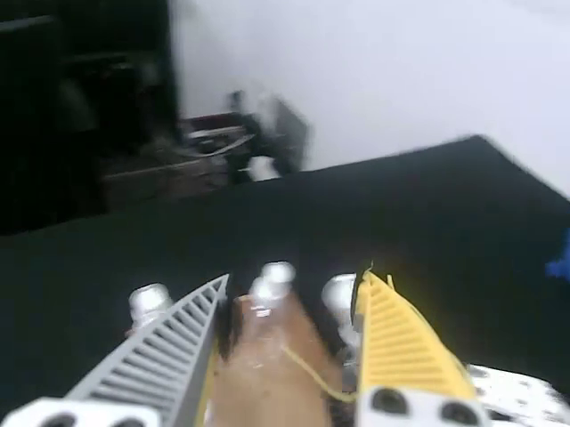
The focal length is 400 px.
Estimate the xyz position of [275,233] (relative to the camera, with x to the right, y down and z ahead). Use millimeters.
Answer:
(1, 34, 551)

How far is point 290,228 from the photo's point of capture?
22.09 inches

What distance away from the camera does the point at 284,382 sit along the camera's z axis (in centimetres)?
39.8

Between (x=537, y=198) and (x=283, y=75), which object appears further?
(x=283, y=75)

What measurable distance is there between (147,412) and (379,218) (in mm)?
549

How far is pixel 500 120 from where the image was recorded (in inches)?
30.60

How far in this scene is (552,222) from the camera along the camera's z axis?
61.4cm

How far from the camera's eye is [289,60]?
58.84 inches

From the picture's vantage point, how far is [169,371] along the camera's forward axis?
8.6 cm

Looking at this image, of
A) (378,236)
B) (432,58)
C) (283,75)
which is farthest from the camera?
(283,75)

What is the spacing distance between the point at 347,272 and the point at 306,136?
1007 millimetres

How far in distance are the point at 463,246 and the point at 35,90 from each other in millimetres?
741

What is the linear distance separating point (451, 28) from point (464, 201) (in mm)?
413

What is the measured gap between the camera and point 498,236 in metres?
0.58

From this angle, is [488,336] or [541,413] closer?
[541,413]

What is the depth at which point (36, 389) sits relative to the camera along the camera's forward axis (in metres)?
0.37

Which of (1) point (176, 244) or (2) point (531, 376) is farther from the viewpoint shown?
(1) point (176, 244)

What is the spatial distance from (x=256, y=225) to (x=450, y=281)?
0.26m

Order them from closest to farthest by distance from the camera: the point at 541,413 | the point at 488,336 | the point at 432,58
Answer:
the point at 541,413
the point at 488,336
the point at 432,58

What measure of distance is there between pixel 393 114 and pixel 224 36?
3.256ft

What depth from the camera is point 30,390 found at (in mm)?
372

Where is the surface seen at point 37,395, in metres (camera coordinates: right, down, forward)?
(-0.217, 0.171, 0.370)

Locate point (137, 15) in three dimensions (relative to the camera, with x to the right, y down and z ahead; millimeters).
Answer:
(-545, -766, 1615)
